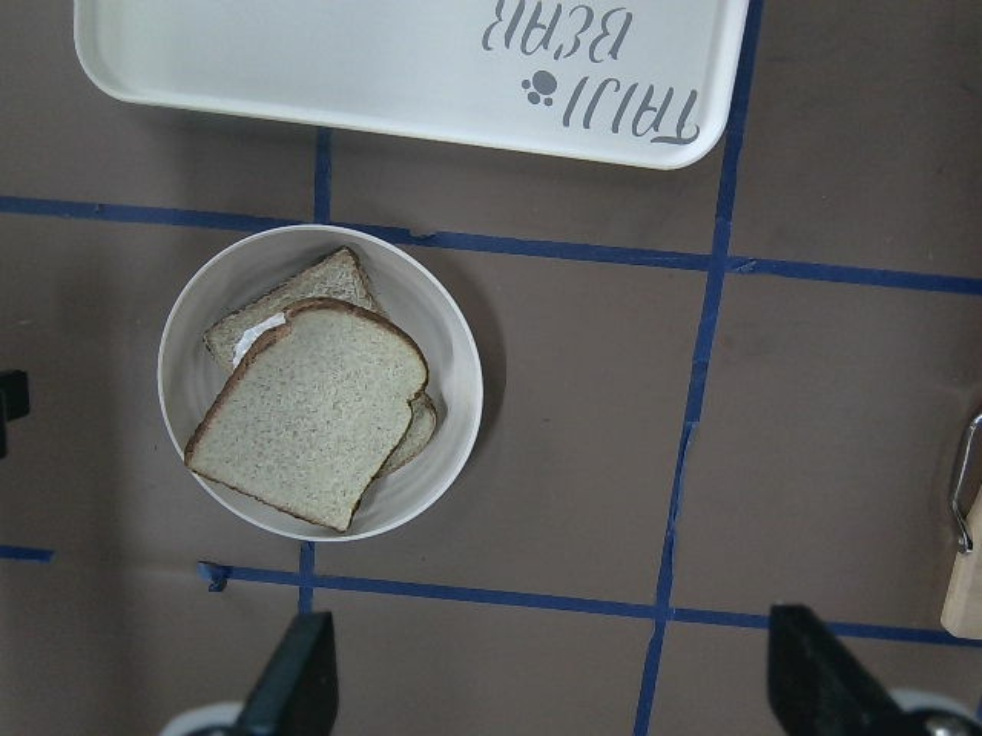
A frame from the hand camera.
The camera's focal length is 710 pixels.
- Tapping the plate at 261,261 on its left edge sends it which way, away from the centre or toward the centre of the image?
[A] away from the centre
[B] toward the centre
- [B]
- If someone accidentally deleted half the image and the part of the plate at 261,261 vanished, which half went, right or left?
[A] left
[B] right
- [A]
